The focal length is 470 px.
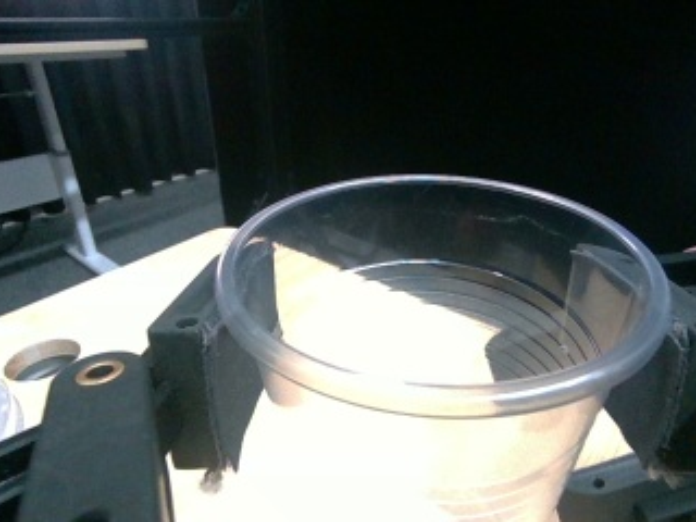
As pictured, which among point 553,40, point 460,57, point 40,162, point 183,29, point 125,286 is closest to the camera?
point 125,286

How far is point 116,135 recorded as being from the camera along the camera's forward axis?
2100mm

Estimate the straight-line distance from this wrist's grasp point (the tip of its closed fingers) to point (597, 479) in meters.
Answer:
0.069

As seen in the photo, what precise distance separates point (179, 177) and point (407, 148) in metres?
1.639

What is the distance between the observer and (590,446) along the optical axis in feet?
0.976

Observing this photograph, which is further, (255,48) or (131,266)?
(255,48)

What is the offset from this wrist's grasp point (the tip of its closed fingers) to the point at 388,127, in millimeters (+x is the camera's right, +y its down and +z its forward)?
(80, -325, 1006)

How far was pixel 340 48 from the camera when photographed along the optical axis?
1161 millimetres

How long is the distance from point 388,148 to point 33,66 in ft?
3.289

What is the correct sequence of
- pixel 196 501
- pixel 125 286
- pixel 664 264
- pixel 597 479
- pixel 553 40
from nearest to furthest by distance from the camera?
pixel 597 479
pixel 664 264
pixel 196 501
pixel 125 286
pixel 553 40

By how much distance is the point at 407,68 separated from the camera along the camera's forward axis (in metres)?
1.027

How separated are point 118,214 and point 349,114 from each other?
1342mm

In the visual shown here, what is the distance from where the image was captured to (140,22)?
1.109 metres

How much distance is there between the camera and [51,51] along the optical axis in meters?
1.054

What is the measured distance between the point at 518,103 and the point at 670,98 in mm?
251

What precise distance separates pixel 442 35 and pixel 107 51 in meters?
0.780

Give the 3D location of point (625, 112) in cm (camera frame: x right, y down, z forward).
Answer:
(44.3, -23.8, 72.3)

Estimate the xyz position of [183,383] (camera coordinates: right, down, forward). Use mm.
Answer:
(-25, 19, 74)

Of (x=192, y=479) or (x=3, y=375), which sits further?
(x=3, y=375)

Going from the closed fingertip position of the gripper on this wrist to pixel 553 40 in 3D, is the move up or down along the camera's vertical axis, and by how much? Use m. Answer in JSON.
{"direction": "up", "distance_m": 0.383}

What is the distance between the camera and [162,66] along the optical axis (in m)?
2.138

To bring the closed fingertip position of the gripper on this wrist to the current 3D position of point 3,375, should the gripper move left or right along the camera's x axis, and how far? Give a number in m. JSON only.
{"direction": "left", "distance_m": 0.268}

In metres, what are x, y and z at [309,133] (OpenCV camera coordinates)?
(-0.105, -0.361, 1.348)

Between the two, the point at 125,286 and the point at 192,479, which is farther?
the point at 125,286

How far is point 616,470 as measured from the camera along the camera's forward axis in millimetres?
117

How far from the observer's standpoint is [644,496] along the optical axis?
11.4 centimetres

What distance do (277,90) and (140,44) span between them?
35.1 centimetres
